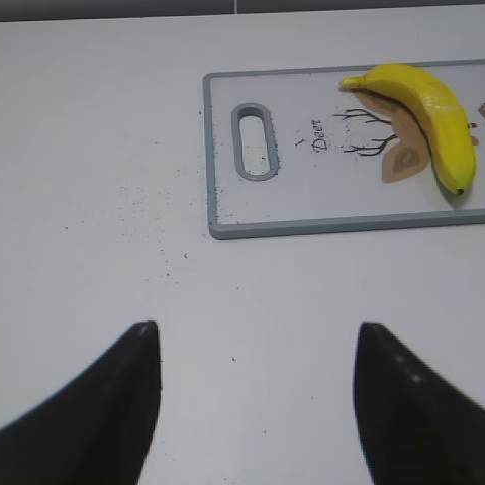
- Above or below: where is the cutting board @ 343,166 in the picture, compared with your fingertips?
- above
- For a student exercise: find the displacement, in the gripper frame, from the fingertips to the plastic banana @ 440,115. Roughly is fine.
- right 0.17 m, up 0.01 m, forward 0.36 m
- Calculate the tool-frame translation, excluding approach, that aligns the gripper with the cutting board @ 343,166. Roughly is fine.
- right 0.08 m, down 0.03 m
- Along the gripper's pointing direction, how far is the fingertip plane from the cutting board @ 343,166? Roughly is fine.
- about 0.35 m
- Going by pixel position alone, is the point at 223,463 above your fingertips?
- no
